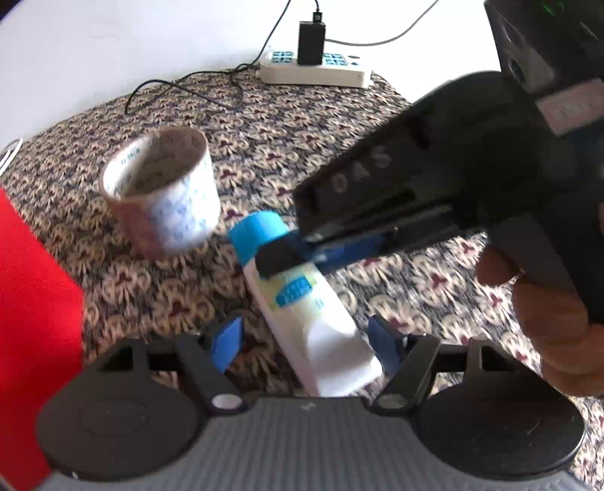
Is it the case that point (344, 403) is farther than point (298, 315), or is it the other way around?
point (298, 315)

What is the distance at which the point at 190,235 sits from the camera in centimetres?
17.4

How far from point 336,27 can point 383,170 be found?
1.699ft

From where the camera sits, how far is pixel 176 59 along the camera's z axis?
35.5 cm

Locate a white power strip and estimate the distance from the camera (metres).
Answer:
(315, 70), 0.343 metres

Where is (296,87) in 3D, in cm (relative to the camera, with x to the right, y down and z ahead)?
(-2.2, -24.0, 35.7)

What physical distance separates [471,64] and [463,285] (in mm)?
691

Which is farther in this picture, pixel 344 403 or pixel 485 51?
pixel 485 51

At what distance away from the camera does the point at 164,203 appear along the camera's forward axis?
14.4cm

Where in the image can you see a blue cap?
(259, 233)

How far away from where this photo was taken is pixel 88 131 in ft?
0.927

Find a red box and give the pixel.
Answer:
(34, 321)

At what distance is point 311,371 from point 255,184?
0.162 meters

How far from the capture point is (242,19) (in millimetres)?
343

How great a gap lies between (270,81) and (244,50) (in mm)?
124

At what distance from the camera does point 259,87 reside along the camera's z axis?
1.171 ft

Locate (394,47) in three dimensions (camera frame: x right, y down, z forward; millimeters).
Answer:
(177, -438, 461)

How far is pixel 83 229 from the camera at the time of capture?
0.618 feet

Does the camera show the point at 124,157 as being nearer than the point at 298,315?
No

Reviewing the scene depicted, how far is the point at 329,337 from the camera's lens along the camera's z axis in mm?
127
